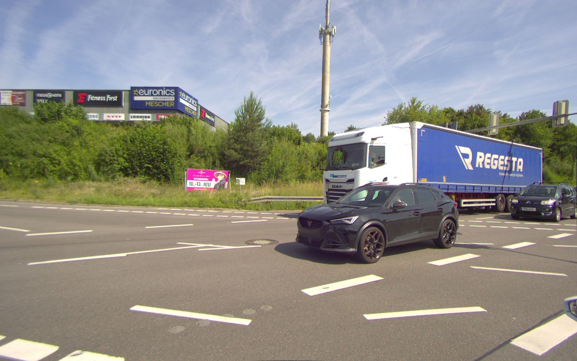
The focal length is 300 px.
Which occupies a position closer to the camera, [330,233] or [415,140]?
[330,233]

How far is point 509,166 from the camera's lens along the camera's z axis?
17.4m

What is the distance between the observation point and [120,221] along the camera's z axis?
10.5m

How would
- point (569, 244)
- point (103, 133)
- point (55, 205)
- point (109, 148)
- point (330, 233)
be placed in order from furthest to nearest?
1. point (103, 133)
2. point (109, 148)
3. point (55, 205)
4. point (569, 244)
5. point (330, 233)

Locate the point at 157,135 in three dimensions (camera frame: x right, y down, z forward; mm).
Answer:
(-10616, -3600, 23592)

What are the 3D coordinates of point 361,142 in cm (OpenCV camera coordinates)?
(281, -154, 1173)

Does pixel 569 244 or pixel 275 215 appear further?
pixel 275 215

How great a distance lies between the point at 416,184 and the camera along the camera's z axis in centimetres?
1262

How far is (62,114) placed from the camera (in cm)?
2412

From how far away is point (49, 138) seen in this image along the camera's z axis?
73.4ft

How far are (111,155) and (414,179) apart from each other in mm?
20266

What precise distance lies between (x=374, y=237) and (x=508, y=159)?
1630 cm

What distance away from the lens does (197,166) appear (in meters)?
25.6

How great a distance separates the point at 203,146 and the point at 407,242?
78.7ft

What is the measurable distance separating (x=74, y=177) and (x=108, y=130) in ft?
24.7

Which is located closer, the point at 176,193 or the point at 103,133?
the point at 176,193

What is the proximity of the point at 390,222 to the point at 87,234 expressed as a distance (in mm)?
7723

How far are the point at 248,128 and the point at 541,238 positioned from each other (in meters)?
24.7

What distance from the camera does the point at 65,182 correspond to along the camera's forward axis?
2010cm

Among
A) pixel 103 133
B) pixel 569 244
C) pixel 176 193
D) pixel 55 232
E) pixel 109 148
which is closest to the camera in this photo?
pixel 569 244

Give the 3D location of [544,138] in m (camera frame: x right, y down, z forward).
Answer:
(50.21, -8.36, 58.52)

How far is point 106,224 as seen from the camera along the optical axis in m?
9.73

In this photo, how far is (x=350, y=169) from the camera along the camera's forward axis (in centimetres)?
1178
